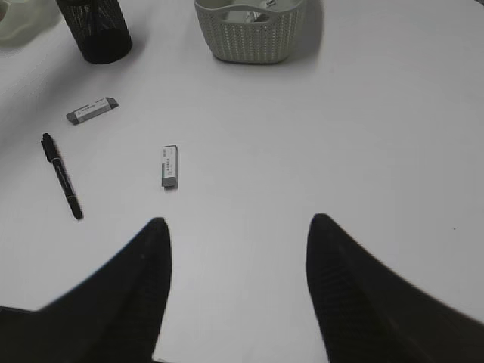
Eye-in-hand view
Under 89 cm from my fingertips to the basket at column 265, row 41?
Yes
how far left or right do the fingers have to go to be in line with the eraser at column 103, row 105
For the eraser at column 103, row 105: 17.0 cm to the left.
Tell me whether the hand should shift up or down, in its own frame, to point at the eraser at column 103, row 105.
For pointing at the eraser at column 103, row 105, the required vertical shift in the tool frame is down.
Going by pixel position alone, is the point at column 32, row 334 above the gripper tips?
No.
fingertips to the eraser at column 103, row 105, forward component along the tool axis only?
Approx. 37.9 cm.
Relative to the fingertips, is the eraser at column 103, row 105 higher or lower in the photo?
In the photo, the eraser at column 103, row 105 appears higher than the fingertips.
